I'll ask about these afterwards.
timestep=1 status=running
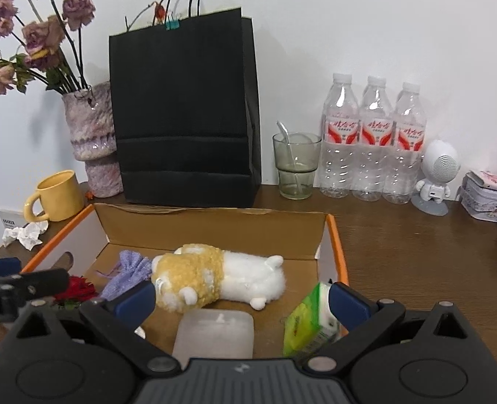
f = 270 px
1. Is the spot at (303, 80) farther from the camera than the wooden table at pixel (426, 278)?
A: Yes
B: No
A: Yes
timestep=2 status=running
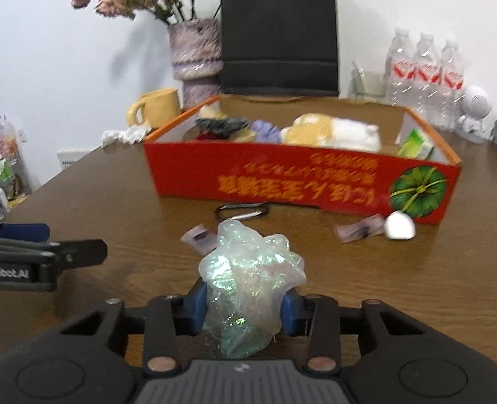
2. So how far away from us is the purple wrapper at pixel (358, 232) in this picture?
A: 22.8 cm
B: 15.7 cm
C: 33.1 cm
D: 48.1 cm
A: 22.8 cm
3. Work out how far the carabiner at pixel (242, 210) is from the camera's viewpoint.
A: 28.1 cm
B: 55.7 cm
A: 28.1 cm
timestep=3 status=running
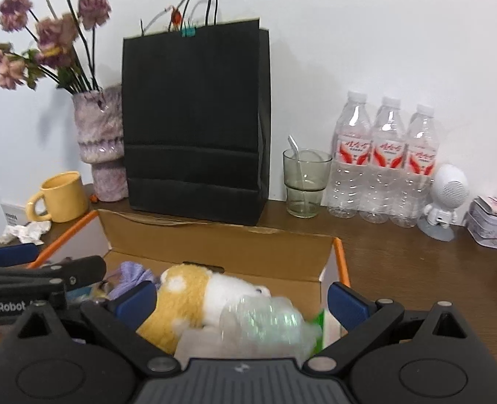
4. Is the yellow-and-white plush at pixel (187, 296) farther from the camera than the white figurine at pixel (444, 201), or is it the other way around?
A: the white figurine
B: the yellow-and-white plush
A: the white figurine
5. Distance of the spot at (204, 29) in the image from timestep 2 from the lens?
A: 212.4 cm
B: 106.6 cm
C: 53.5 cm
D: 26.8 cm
C: 53.5 cm
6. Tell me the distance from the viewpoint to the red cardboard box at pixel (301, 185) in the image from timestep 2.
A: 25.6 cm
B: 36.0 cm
A: 25.6 cm
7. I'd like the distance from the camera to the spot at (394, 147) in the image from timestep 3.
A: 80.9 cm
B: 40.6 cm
B: 40.6 cm
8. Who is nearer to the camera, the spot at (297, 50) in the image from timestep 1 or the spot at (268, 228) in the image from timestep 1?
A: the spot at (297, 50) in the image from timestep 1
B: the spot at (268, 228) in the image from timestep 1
B: the spot at (268, 228) in the image from timestep 1
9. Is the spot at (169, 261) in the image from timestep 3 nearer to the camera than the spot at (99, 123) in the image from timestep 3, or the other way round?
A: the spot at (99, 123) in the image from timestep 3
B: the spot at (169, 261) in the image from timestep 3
B: the spot at (169, 261) in the image from timestep 3
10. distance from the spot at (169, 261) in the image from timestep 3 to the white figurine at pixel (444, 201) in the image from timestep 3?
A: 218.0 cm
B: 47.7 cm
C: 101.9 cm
B: 47.7 cm
